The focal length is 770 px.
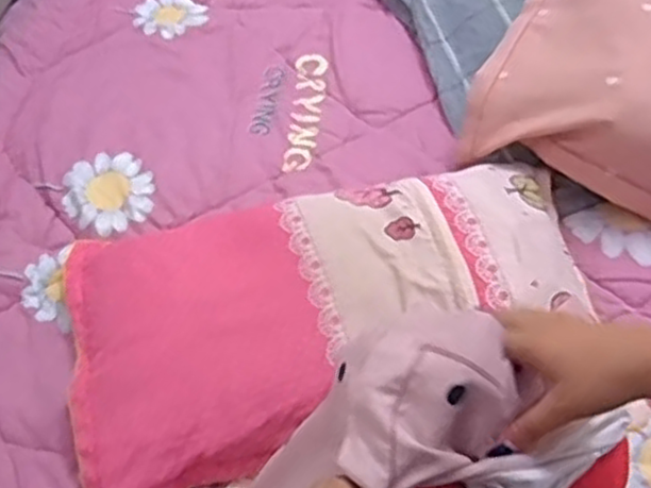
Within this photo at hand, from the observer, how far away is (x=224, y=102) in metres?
1.244

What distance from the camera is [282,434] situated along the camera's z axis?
34.02 inches

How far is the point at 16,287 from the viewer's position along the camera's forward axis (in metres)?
1.031

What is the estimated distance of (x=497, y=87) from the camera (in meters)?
1.089

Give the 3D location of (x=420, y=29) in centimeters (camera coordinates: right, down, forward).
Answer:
(15.3, -34.6, 129.6)

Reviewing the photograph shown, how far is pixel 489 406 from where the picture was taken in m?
0.463

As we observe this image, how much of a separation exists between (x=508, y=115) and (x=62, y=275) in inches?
25.34

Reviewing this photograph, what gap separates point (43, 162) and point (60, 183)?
52 mm

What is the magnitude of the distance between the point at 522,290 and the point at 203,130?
562 mm

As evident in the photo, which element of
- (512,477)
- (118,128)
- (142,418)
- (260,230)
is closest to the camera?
(512,477)

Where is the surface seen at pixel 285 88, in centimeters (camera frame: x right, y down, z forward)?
(-6.5, -24.5, 125.6)

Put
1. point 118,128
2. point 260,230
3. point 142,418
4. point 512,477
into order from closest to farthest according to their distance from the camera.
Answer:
point 512,477, point 142,418, point 260,230, point 118,128

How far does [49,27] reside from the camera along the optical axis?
1363mm

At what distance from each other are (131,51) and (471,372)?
104.1 cm

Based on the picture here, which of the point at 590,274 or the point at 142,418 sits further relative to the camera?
the point at 590,274

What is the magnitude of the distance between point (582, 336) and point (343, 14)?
994 millimetres

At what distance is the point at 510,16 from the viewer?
4.093 feet

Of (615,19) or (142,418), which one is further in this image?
(615,19)

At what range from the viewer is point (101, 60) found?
1.314 m

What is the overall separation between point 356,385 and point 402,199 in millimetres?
546

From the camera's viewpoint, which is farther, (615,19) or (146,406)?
(615,19)

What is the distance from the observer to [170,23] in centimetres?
135.7

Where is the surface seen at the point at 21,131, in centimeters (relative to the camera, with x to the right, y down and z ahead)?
(-47.9, -17.5, 121.9)
